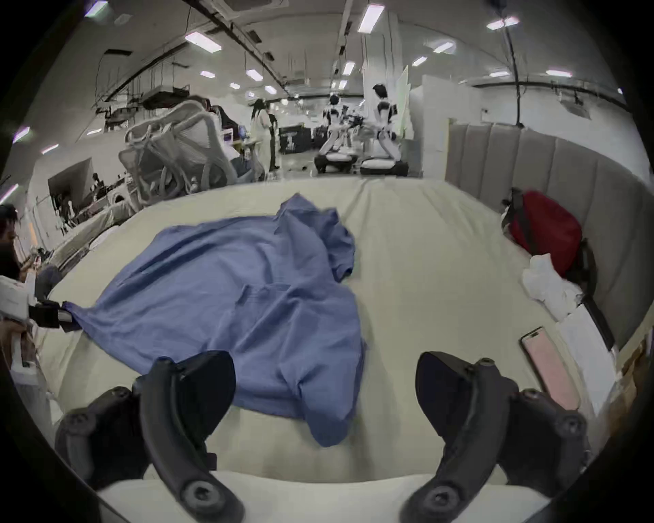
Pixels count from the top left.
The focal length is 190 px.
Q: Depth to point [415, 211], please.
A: 512 mm
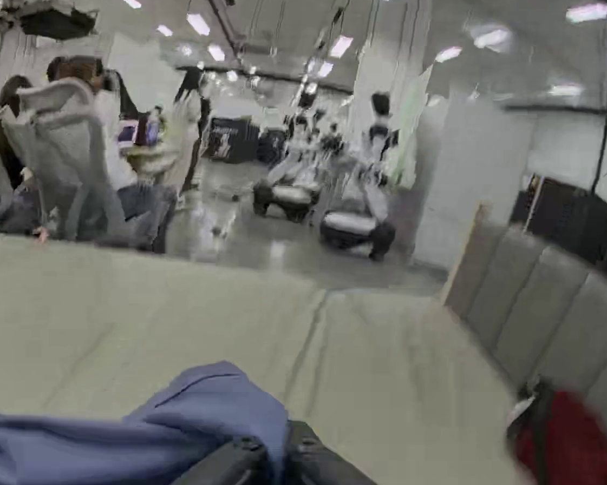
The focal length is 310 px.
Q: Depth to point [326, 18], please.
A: 6173 mm
